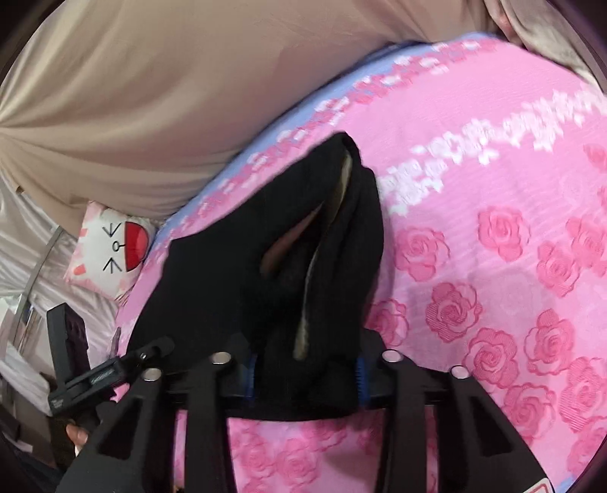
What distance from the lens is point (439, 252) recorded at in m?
0.120

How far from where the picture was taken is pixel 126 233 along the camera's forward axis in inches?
26.38

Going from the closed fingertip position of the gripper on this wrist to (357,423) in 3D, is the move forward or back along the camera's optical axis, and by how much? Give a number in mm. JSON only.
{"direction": "back", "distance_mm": 34}

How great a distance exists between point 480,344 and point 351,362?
6.3cm

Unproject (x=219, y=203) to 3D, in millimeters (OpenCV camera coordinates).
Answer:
(-170, -104, 442)

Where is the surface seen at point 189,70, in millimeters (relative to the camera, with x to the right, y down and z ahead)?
(-209, -336, 289)

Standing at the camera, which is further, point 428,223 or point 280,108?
point 280,108

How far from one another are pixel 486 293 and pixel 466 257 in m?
0.024

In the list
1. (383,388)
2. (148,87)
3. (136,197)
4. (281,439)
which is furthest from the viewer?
(136,197)

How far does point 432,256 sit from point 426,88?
0.248m

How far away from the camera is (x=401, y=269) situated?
131 mm

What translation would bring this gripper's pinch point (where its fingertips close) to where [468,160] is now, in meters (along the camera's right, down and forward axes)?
(0.119, -0.107, 0.003)

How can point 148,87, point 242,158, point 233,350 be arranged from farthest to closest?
point 242,158 → point 148,87 → point 233,350

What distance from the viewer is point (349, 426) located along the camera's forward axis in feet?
0.318

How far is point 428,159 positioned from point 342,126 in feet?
0.548

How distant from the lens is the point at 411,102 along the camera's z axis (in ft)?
0.715

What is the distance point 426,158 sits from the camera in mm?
161

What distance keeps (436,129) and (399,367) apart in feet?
0.666

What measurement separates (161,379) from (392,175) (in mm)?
200

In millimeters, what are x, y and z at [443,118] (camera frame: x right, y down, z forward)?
(134, -133, 170)

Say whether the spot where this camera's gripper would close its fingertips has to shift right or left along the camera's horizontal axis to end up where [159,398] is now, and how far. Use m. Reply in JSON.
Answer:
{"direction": "left", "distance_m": 0.049}

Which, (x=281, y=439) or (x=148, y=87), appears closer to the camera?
(x=281, y=439)

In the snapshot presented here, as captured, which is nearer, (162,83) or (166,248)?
(162,83)

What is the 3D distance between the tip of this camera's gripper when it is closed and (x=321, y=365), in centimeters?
4.4

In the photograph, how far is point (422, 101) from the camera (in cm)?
20.5

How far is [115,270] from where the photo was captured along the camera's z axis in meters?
0.638

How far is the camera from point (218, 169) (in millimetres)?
568
